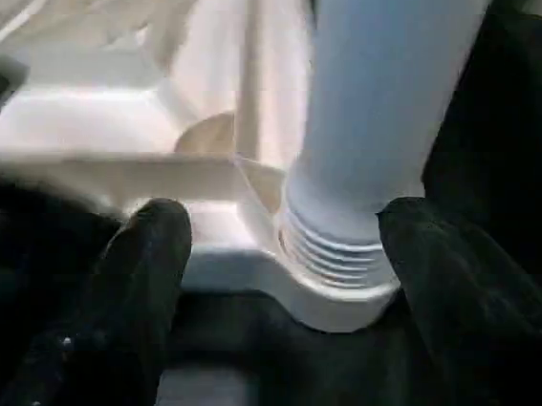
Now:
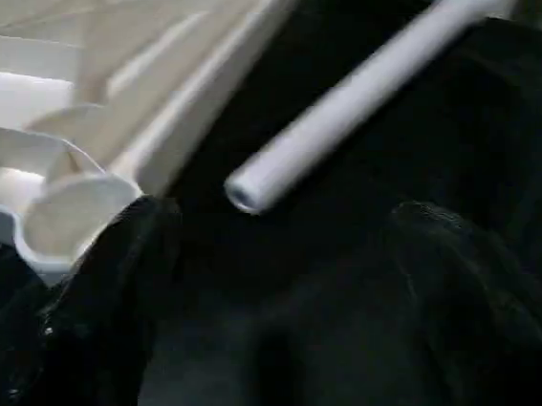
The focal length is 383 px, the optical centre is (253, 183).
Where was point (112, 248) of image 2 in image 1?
on the gripper
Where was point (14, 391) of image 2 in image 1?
on the gripper
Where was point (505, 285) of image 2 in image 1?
on the gripper
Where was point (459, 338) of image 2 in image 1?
on the gripper
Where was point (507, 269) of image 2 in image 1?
on the gripper
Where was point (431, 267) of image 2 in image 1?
on the gripper
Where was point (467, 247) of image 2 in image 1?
on the gripper
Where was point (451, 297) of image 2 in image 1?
on the gripper
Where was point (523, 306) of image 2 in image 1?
on the gripper
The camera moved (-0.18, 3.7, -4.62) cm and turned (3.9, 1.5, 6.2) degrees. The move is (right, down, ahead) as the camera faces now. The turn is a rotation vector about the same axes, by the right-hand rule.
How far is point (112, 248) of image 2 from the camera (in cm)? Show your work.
Match in image 1: it moves with the camera, so can't triangulate
Depth by eye: about 7.0 cm
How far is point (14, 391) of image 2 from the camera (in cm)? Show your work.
Match in image 1: it moves with the camera, so can't triangulate
Depth by eye: about 4.8 cm
